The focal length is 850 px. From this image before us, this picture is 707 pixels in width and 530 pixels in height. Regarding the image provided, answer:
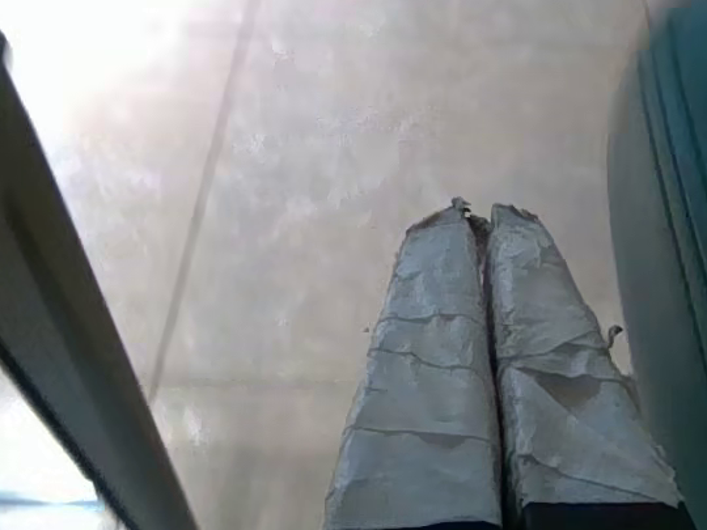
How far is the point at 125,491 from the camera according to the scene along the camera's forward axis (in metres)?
0.51

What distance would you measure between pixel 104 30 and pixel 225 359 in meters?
0.62

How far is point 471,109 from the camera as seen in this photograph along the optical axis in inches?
45.80

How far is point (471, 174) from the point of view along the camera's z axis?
1079 millimetres

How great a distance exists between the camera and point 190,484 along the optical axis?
80.7 cm

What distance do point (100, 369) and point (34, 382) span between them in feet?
0.14

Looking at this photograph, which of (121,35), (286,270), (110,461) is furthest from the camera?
(121,35)

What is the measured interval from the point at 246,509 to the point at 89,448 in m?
0.36

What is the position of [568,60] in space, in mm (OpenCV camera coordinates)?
(316, -300, 1235)

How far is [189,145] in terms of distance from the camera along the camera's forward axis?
1118 mm

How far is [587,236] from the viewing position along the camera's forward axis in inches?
39.92

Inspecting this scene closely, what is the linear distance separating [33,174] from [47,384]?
11.0cm

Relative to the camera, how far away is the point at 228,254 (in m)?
0.99

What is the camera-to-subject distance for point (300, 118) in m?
1.15

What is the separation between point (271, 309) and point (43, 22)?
64.1 centimetres

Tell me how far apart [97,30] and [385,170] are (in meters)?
0.51

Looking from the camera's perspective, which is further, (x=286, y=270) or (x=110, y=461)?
(x=286, y=270)

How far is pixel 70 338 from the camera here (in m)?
0.40

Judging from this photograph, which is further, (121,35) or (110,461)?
(121,35)

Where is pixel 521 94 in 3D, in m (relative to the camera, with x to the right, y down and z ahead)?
(0.236, -0.239, 1.185)

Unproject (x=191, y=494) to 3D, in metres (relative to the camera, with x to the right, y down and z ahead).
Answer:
(-0.151, 0.215, 0.801)

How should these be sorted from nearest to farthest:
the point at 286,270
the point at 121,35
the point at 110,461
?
the point at 110,461
the point at 286,270
the point at 121,35
